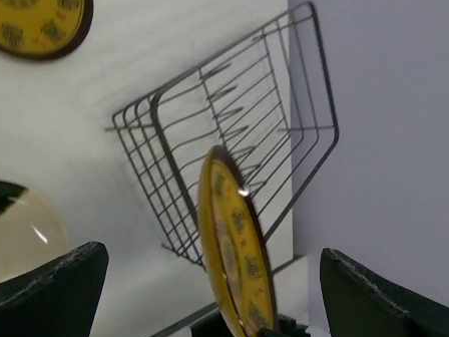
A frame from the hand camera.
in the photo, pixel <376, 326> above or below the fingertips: below
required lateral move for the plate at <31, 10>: left
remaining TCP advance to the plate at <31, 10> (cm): 30.5
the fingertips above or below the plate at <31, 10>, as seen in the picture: below
